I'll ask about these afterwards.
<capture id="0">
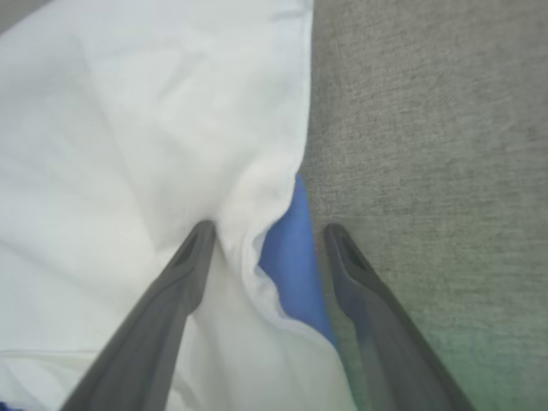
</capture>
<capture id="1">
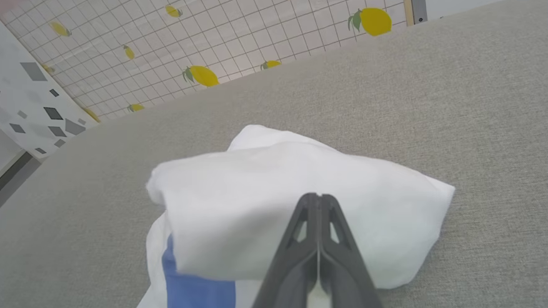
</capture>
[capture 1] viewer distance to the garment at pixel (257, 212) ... 10.6 centimeters.
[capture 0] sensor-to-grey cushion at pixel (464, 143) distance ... 8.1 centimeters.
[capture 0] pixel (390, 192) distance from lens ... 8.8 centimeters.
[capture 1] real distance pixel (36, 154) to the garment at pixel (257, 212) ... 188.9 centimeters.
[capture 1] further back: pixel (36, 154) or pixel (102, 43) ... Pixel (36, 154).
